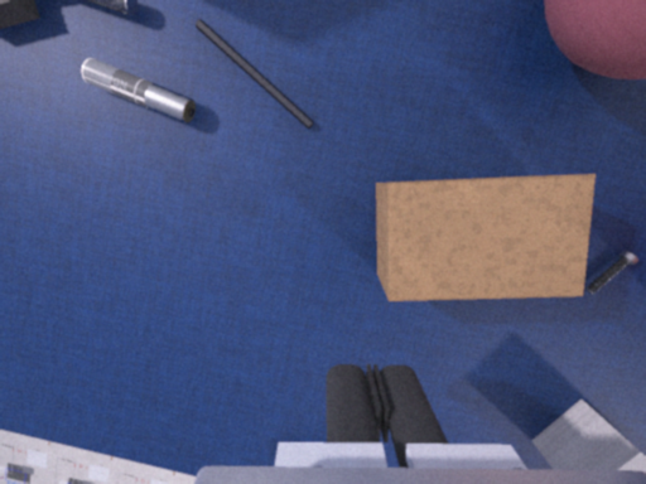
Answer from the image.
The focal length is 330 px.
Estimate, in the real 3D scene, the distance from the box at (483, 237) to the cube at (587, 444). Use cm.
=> About 11.4 centimeters apart.
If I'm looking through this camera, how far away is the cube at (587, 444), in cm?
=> It's 14.4 centimeters away.
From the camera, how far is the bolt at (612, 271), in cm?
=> About 14.2 centimeters.
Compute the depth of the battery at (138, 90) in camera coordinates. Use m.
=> Somewhere near 0.132 meters.
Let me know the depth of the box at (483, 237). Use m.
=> 0.110 meters, roughly.
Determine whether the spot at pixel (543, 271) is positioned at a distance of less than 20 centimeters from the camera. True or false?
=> True
